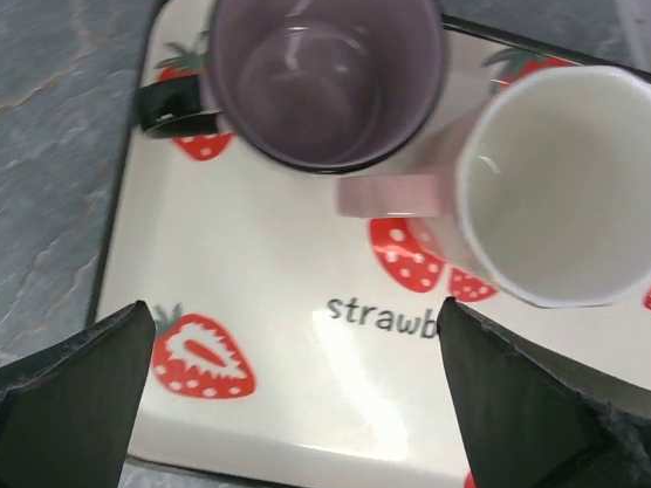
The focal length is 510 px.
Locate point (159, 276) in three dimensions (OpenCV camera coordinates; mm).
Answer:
(-90, 18, 270)

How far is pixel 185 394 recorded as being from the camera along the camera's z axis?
0.276m

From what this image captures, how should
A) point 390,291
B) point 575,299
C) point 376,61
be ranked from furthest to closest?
1. point 390,291
2. point 376,61
3. point 575,299

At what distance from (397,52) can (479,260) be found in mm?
107

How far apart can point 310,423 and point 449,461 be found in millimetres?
86

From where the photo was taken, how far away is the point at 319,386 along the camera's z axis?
0.935 ft

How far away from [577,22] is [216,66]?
0.719ft

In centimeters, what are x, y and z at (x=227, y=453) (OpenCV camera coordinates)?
(-5.5, 11.7, 27.7)

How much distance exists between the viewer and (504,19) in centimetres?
28.6

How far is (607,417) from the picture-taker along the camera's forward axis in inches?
2.79

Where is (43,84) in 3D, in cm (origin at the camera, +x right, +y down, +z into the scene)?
(-14.9, -8.4, 26.1)

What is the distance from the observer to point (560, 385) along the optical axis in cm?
8.6

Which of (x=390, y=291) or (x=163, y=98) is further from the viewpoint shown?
(x=390, y=291)

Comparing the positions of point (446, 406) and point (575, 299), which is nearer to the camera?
point (575, 299)

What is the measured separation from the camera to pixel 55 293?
268 millimetres

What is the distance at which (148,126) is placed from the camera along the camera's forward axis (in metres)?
0.196

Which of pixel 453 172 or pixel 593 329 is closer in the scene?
pixel 453 172

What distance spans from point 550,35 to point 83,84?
257 millimetres

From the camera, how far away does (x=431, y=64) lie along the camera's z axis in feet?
0.639

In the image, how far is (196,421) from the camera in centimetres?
27.7

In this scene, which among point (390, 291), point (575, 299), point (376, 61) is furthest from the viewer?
point (390, 291)

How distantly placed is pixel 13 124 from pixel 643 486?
299 millimetres

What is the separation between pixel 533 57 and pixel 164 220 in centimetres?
21.5
